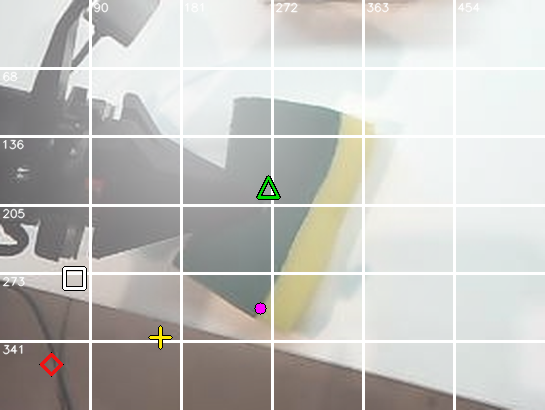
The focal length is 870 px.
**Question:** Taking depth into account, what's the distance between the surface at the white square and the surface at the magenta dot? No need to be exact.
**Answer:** 17 cm

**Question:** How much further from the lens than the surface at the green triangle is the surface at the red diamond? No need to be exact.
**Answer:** 135 cm

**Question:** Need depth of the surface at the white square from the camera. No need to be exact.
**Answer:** 53 cm

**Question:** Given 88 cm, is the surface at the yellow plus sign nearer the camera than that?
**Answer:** no

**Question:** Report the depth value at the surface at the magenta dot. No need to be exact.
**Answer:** 41 cm

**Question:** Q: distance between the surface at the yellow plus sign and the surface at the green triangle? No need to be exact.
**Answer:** 121 cm

